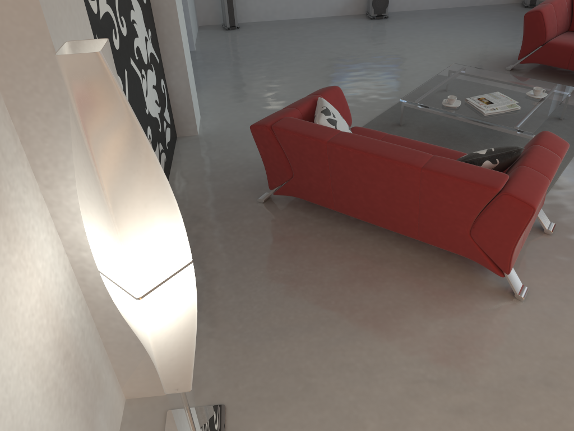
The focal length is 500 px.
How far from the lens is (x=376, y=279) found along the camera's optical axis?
3.05 metres

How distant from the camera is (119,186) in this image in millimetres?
1359

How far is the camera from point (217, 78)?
231 inches

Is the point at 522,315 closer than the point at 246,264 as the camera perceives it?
Yes

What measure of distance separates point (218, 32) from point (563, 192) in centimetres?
539

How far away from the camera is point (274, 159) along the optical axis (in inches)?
132

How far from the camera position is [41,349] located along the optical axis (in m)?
1.63

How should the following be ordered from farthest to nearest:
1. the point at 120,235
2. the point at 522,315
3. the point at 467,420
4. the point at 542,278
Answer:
1. the point at 542,278
2. the point at 522,315
3. the point at 467,420
4. the point at 120,235

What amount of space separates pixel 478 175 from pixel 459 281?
0.74 metres

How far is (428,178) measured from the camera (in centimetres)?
268

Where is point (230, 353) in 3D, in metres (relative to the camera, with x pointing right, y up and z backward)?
(-0.30, -0.73, -2.65)

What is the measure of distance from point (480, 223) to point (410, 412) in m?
1.06

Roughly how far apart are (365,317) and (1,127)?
203cm

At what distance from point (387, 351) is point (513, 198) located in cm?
101

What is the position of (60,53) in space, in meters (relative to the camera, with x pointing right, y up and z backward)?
(-0.56, 0.40, -1.23)

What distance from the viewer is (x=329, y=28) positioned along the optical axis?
23.8 ft

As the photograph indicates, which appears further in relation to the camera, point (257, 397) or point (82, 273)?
point (257, 397)

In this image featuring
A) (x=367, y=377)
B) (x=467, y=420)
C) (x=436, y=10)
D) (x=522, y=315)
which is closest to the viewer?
(x=467, y=420)

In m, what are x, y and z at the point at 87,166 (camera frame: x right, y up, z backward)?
(-0.54, 0.13, -1.34)

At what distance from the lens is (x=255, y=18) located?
769cm

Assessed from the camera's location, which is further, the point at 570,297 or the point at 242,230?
the point at 242,230

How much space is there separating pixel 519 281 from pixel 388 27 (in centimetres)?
525

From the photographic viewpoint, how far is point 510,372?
2.48m
